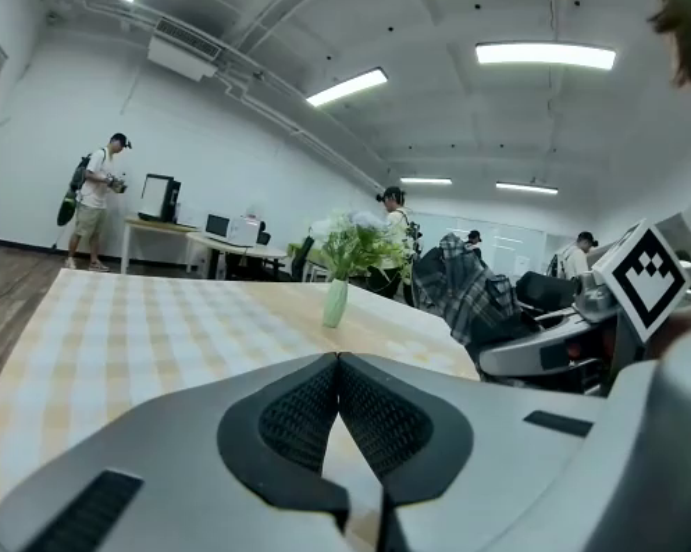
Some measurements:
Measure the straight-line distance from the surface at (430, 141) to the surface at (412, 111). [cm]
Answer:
129.7 centimetres.
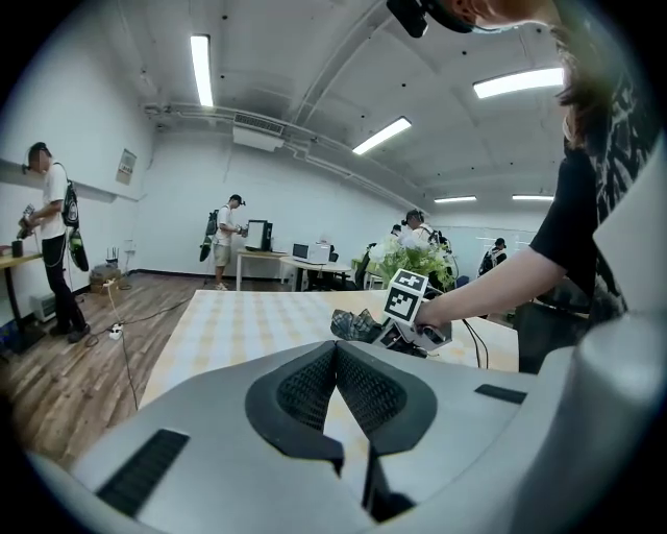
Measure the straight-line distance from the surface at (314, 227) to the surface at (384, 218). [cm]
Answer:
291.3 centimetres.
